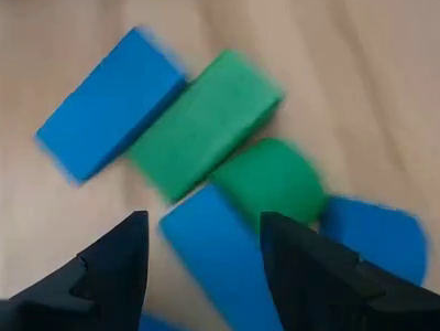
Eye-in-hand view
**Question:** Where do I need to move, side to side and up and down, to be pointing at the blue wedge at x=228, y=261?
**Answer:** Right 0.4 inches; down 0.6 inches.

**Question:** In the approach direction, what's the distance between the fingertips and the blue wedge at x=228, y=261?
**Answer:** 0.2 inches.

